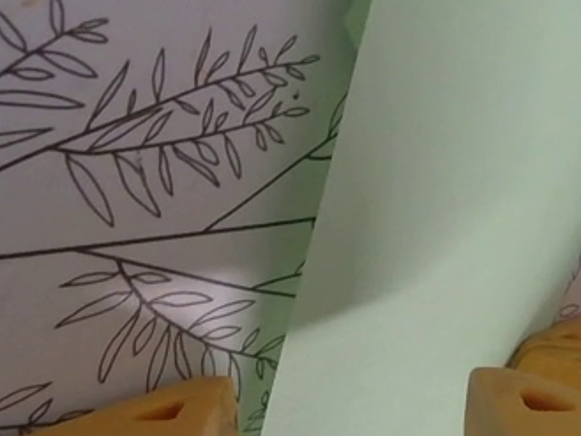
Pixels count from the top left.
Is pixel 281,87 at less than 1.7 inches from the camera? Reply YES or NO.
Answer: NO
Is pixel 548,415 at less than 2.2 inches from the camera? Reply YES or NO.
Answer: NO
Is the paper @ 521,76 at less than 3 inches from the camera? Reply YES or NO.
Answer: NO
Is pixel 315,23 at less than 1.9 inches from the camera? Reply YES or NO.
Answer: NO
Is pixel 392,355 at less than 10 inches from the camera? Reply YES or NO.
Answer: YES
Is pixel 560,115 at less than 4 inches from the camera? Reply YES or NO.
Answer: NO
